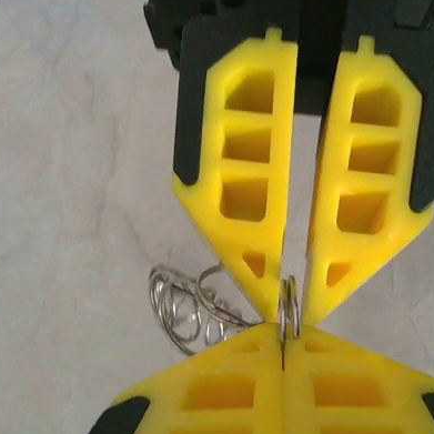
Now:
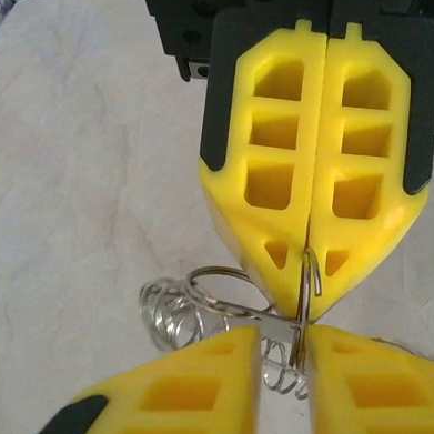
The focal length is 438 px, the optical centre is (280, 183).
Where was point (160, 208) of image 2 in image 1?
[149, 200]
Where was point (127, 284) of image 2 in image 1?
[112, 277]
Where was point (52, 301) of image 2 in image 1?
[35, 292]
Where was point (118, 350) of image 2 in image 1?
[101, 343]
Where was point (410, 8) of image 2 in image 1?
moved
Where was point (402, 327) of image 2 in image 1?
[391, 328]
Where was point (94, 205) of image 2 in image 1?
[81, 195]
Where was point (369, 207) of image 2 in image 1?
moved
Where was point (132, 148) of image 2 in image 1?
[122, 138]
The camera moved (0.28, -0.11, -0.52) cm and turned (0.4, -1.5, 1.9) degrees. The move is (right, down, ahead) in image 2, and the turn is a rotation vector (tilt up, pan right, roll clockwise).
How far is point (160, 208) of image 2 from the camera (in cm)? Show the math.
In image 1: (149, 200)
Lens distortion: small
Without the rotation = (149, 200) rotated by (-0.4, 1.5, -1.9) degrees = (162, 207)
Shift in x = 162 - 160 = 2 px, too small to triangulate
Depth by eye ≈ 41.8 cm
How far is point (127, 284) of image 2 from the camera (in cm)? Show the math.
In image 1: (112, 277)
Lens distortion: small
Without the rotation = (112, 277) rotated by (-0.4, 1.5, -1.9) degrees = (128, 285)
Shift in x = 128 - 127 = 1 px, too small to triangulate
Depth by eye ≈ 38.0 cm
